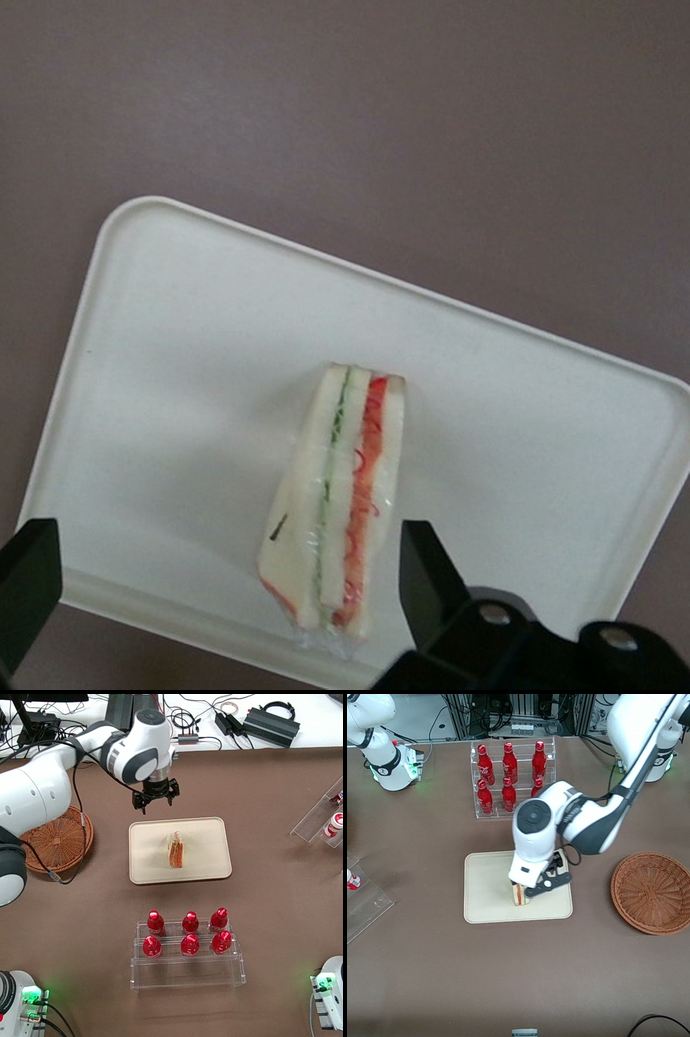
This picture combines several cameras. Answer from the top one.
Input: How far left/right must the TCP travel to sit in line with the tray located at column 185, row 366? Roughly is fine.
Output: left: 4 centimeters
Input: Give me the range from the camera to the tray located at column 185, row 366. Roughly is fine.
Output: 35 centimeters
